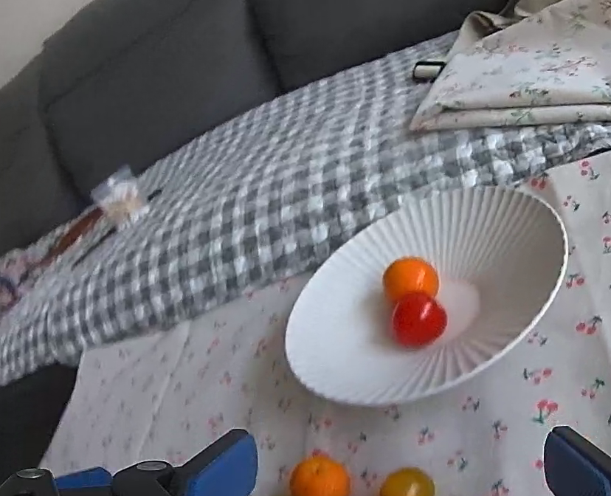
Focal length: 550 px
Comparing how far pixel (456, 472) and pixel (170, 261) are from the camera, the nearer is pixel (456, 472).
Measured from the camera, pixel (187, 125) is 108.7 cm away.
How much farther pixel (291, 111) is than pixel (543, 480) from the camera: 64.0 cm.
Pixel (508, 347) lies at roughly 28.0 cm from the camera.
The segment joining pixel (543, 480) and pixel (508, 347) has a length of 7.5 cm.
